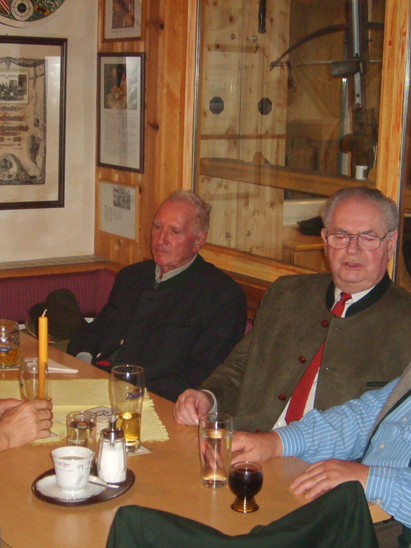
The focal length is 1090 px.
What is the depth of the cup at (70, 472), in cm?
216.2
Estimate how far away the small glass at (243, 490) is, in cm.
213.4
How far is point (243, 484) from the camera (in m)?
2.100
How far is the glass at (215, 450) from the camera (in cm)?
225.1
